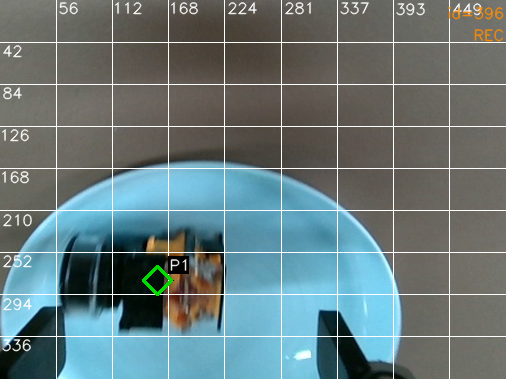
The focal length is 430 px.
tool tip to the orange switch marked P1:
2.4 cm.
